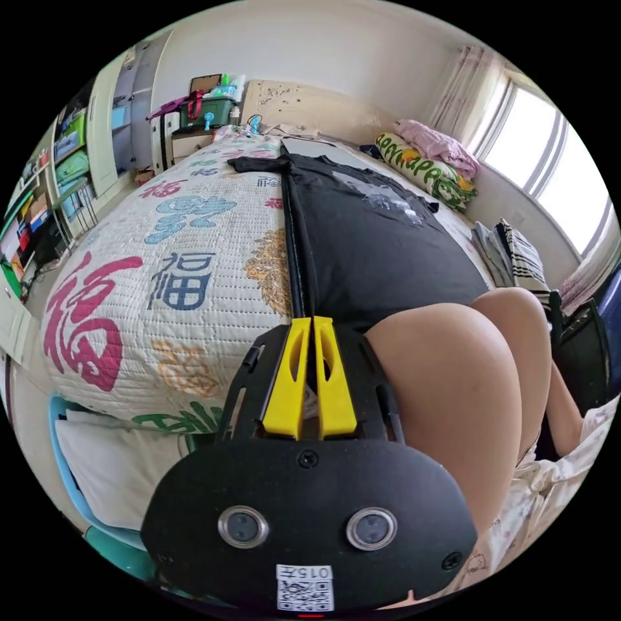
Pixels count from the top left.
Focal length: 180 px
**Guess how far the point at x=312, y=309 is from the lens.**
207 millimeters

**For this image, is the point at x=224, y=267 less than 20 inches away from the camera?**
yes

